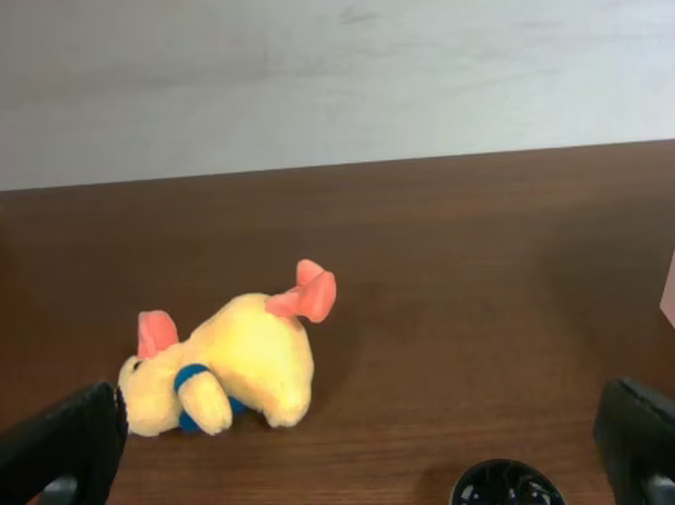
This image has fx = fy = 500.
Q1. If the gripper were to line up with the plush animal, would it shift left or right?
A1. left

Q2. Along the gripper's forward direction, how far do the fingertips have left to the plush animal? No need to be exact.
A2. 15cm

